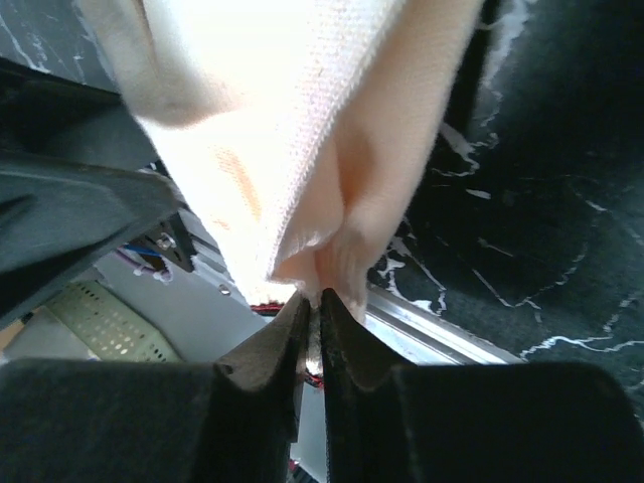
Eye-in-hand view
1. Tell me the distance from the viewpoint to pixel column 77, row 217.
108mm
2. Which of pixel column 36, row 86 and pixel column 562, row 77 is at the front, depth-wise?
pixel column 562, row 77
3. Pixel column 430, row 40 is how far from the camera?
84mm
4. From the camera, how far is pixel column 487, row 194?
105mm
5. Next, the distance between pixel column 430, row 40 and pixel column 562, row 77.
28mm
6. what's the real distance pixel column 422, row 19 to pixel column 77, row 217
100mm
